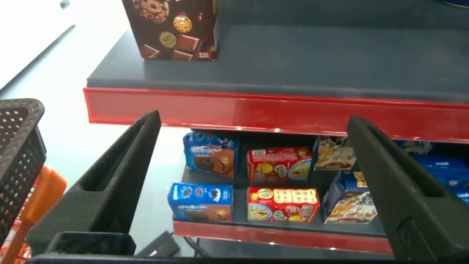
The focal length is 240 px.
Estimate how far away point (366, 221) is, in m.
0.522
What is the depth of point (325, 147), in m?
0.569
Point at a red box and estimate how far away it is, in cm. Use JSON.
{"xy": [281, 204], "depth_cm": 49.3}
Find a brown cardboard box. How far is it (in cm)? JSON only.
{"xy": [173, 24], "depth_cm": 24.5}
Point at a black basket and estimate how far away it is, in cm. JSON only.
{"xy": [22, 111], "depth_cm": 31.6}
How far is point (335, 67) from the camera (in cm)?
26.4
